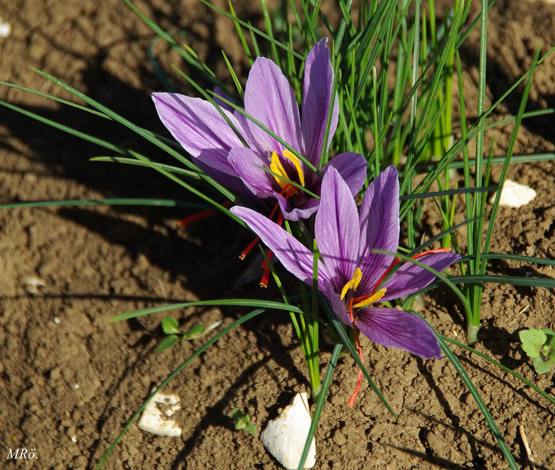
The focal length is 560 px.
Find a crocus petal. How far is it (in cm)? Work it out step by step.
Position in the image: (378, 227)
Edges: (368, 292), (388, 167)
Size in pixels = sqrt((388 - 368)**2 + (292 - 167)**2) = 127 px
True size ~ 3.0 cm
Distance = focal length * true size / size in pixels = 560 * 3.0 / 127 = 13.2 cm
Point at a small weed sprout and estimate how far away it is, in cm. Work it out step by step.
Position in the image: (181, 335)
Edges: (158, 344), (221, 323)
Size in pixels = sqrt((221 - 158)**2 + (344 - 323)**2) = 66 px
True size ~ 2.0 cm
Distance = focal length * true size / size in pixels = 560 * 2.0 / 66 = 17.0 cm
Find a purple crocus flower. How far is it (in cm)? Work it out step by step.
Position in the image: (359, 261)
Edges: (237, 206), (440, 356)
Size in pixels = sqrt((440 - 237)**2 + (356 - 206)**2) = 252 px
True size ~ 6.0 cm
Distance = focal length * true size / size in pixels = 560 * 6.0 / 252 = 13.3 cm
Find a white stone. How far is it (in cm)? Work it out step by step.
Position in the image: (514, 195)
Edges: (489, 198), (536, 193)
Size in pixels = sqrt((536 - 489)**2 + (198 - 193)**2) = 47 px
True size ~ 1.5 cm
Distance = focal length * true size / size in pixels = 560 * 1.5 / 47 = 17.9 cm
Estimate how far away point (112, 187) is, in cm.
20.4
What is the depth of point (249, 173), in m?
0.14
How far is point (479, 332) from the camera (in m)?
0.16
